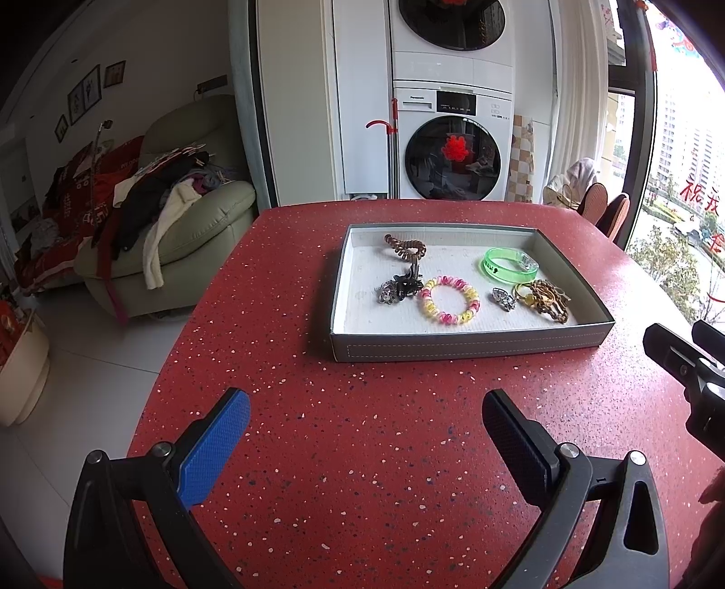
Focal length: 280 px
Prompt: Could you figure out which of the spot at (183, 376) and the small silver charm seen at (503, 299) is farther away?
Response: the small silver charm seen at (503, 299)

Prompt: Is it the case that the red speckled table seen at (363, 453) is closer to the camera than the green sofa seen at (181, 236)? True or false?
Response: true

Prompt: Out of the dark metal clip seen at (399, 288) and the shallow grey tray seen at (471, 347), which is closer in?
Response: the shallow grey tray

Prompt: Work out whether the spot at (416, 118) or the spot at (417, 367) is the more distant one.
Response: the spot at (416, 118)

Prompt: Work out how far the green sofa seen at (181, 236) is from the dark metal clip seen at (399, 288). Measure in m.
Response: 0.903 metres

Prompt: The spot at (142, 393) to the spot at (416, 118), how far? Measure in m.
Response: 1.699 metres

Prompt: Which is at a greater distance from the camera, the spot at (345, 362) or the spot at (510, 276)?
Response: the spot at (510, 276)

